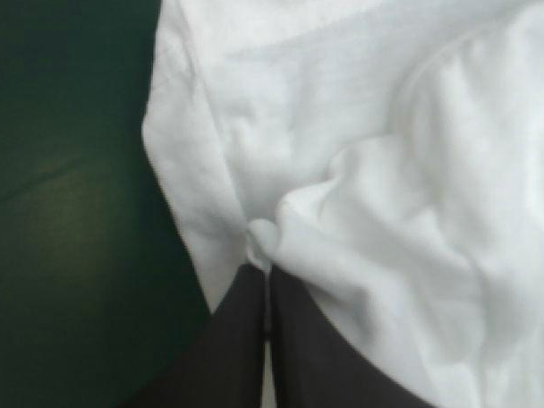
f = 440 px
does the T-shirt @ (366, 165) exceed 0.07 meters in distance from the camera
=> yes
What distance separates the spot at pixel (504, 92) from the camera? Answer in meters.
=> 0.124 meters
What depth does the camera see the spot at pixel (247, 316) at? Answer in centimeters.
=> 9.0 centimeters
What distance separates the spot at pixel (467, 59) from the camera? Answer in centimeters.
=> 12.5 centimeters
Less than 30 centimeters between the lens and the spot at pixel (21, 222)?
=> yes
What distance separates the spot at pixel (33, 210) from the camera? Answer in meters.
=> 0.133 meters
